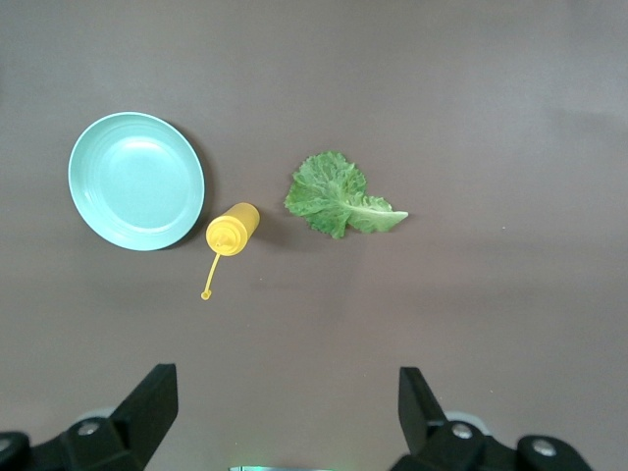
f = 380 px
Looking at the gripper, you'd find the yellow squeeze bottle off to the left in this shot.
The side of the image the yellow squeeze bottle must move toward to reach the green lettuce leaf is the right.
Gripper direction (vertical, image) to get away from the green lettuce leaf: down.
